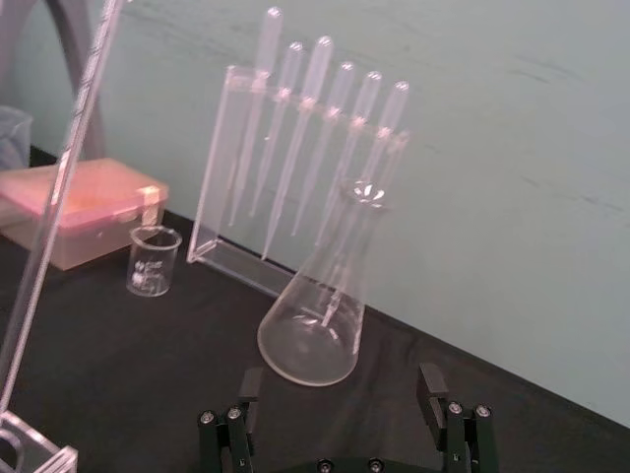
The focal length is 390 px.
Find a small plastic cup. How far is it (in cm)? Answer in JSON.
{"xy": [156, 243], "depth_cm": 33.6}
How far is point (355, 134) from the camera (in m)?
0.320
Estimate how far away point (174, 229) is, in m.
0.437
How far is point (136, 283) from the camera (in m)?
0.323
